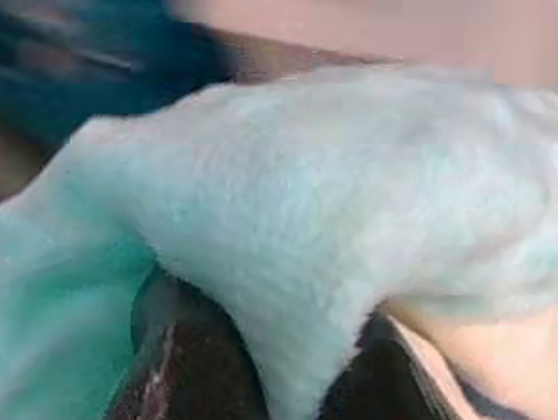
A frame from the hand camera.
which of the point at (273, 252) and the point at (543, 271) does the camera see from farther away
the point at (543, 271)
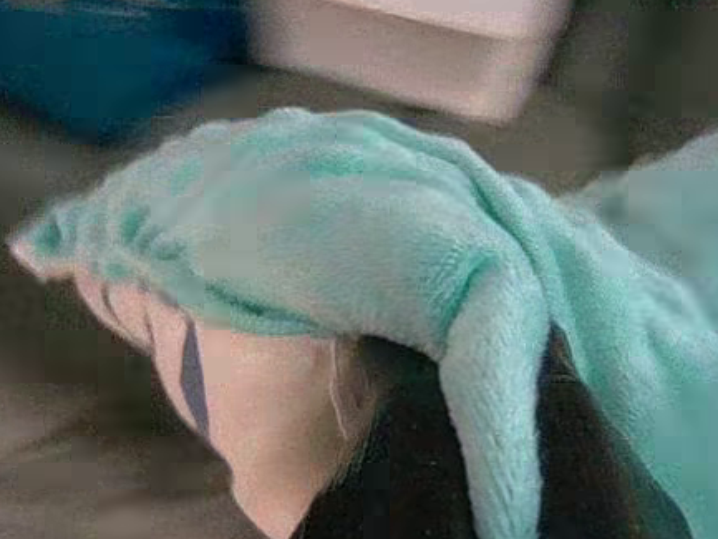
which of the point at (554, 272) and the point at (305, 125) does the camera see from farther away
the point at (305, 125)
